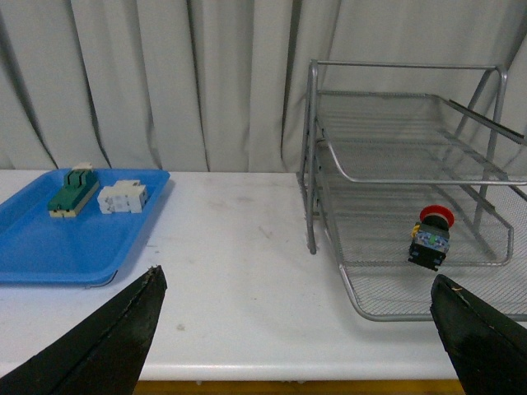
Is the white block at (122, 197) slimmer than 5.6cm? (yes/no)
no
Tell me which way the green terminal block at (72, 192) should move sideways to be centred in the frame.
right
